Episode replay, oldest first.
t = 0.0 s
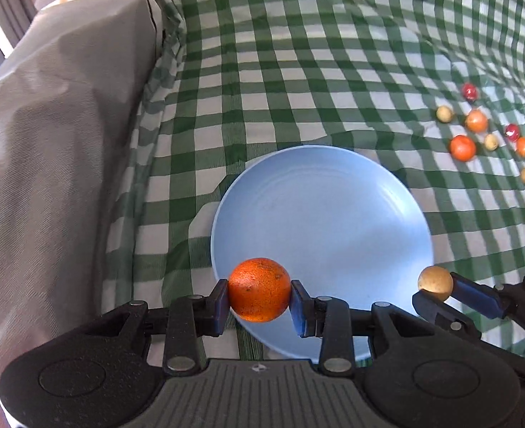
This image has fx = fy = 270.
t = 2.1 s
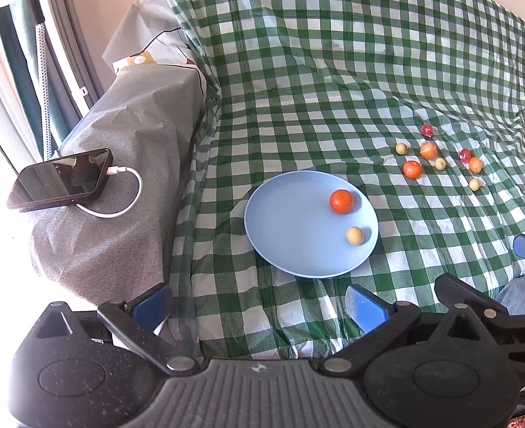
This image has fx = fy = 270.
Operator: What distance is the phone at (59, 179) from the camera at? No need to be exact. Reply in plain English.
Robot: The camera sees the phone at (59, 179) at a depth of 0.25 m.
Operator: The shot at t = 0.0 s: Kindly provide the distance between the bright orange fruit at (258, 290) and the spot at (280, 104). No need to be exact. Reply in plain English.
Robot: The direct distance between the bright orange fruit at (258, 290) and the spot at (280, 104) works out to 0.26 m.
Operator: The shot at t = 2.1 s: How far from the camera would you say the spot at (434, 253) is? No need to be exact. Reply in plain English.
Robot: The distance between the lens and the spot at (434, 253) is 0.35 m.
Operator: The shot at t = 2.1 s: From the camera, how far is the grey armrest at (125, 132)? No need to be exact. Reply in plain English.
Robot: The depth of the grey armrest at (125, 132) is 0.33 m.
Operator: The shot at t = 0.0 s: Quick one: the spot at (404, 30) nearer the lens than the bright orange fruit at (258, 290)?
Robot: No.
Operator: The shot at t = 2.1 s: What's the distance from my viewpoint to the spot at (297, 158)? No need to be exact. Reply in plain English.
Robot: The spot at (297, 158) is at a depth of 0.51 m.
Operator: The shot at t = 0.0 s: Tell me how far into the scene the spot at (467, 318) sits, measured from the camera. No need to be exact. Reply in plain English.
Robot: The camera sees the spot at (467, 318) at a depth of 0.11 m.
